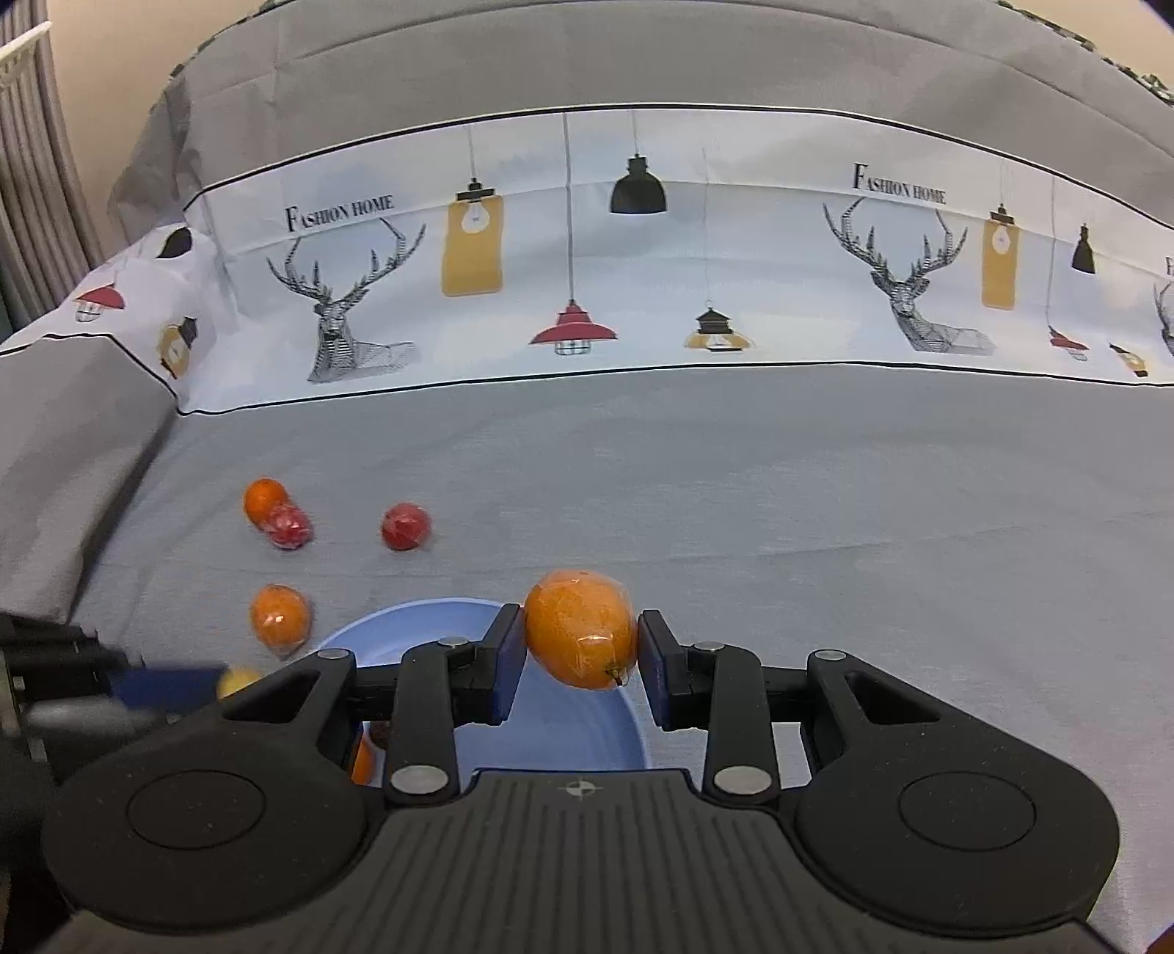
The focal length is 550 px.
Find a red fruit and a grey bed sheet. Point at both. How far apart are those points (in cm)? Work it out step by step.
Red fruit: pixel (405, 528), depth ≈ 34.4 cm
Grey bed sheet: pixel (976, 534), depth ≈ 31.5 cm
Offset in the image plane ≈ 39.2 cm
Depth offset = 34.4 - 31.5 = 2.9 cm
Total distance = sqrt(offset in the image plane^2 + depth offset^2) = sqrt(39.2^2 + 2.9^2) = 39.3 cm
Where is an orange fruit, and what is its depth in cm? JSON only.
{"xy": [580, 624], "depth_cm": 14.3}
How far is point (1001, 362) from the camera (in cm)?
46.1
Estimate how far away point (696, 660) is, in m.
0.106
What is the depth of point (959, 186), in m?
0.452
